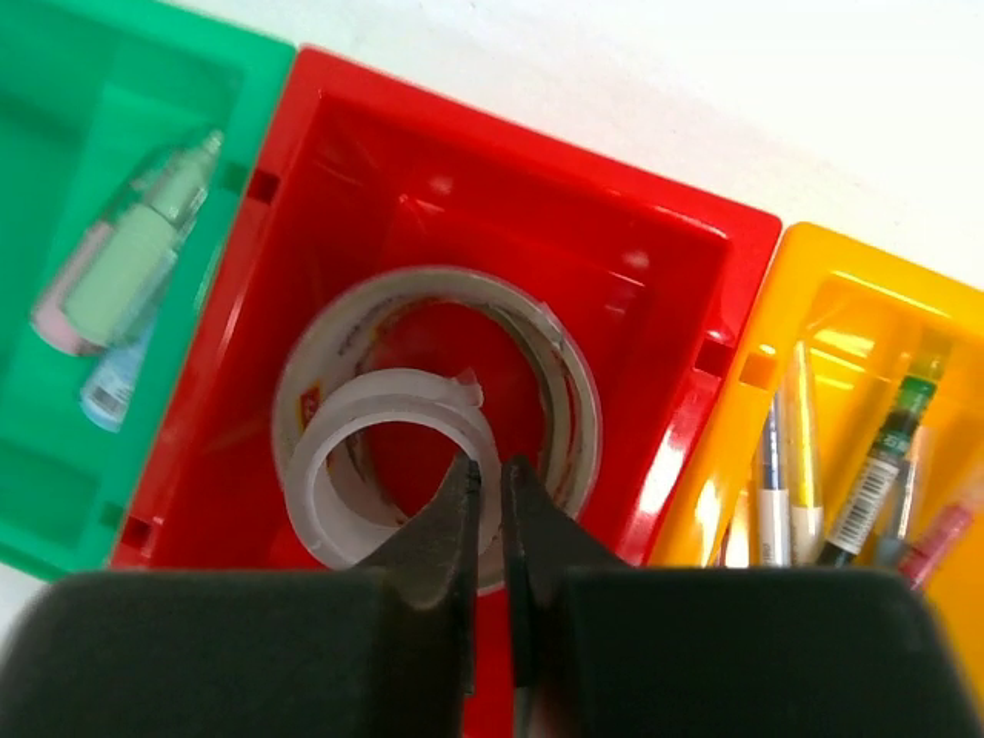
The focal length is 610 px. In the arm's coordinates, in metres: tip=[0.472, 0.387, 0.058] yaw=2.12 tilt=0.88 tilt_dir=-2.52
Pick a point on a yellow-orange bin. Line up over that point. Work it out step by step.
Yellow-orange bin: pixel (841, 295)
Spot straight below the gripper: (508, 446)
Offset right in the picture ≈ 0.081 m
Offset up in the picture ≈ 0.040 m
Picture right, in the arm's axes = (cos(yaw), sin(yaw)) = (cos(2.12), sin(2.12)) = (-0.522, 0.853)
Picture up, in the arm's axes = (-sin(yaw), cos(yaw)) = (-0.853, -0.522)
Move = offset right × picture right + offset up × picture up = 0.081 × (-0.522, 0.853) + 0.040 × (-0.853, -0.522) = (-0.076, 0.048) m
New position = tip + move = (0.472, 0.387) + (-0.076, 0.048) = (0.396, 0.435) m
Distance to move = √((-0.076)² + 0.048²) = 0.090 m
Lined up already (within 0.02 m)? 0.090 ≥ 0.02, so no
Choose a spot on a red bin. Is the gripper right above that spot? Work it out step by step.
Red bin: pixel (380, 176)
Spot straight below the gripper: (508, 446)
Offset right in the picture ≈ -0.036 m
Offset up in the picture ≈ 0.085 m
Picture right, in the arm's axes = (cos(yaw), sin(yaw)) = (cos(2.12), sin(2.12)) = (-0.522, 0.853)
Picture up, in the arm's axes = (-sin(yaw), cos(yaw)) = (-0.853, -0.522)
Move = offset right × picture right + offset up × picture up = -0.036 × (-0.522, 0.853) + 0.085 × (-0.853, -0.522) = (-0.054, -0.075) m
New position = tip + move = (0.472, 0.387) + (-0.054, -0.075) = (0.418, 0.312) m
Distance to move = √((-0.054)² + (-0.075)²) = 0.092 m
Lined up (within 0.02 m)? 0.092 ≥ 0.02, so no
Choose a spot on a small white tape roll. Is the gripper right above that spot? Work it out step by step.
Small white tape roll: pixel (340, 537)
Spot straight below the gripper: (508, 446)
Offset right in the picture ≈ -0.035 m
Offset up in the picture ≈ -0.015 m
Picture right, in the arm's axes = (cos(yaw), sin(yaw)) = (cos(2.12), sin(2.12)) = (-0.522, 0.853)
Picture up, in the arm's axes = (-sin(yaw), cos(yaw)) = (-0.853, -0.522)
Move = offset right × picture right + offset up × picture up = -0.035 × (-0.522, 0.853) + (-0.015) × (-0.853, -0.522) = (0.031, -0.022) m
New position = tip + move = (0.472, 0.387) + (0.031, -0.022) = (0.503, 0.365) m
Distance to move = √(0.031² + (-0.022)²) = 0.038 m
Lined up (within 0.02 m)? 0.038 ≥ 0.02, so no
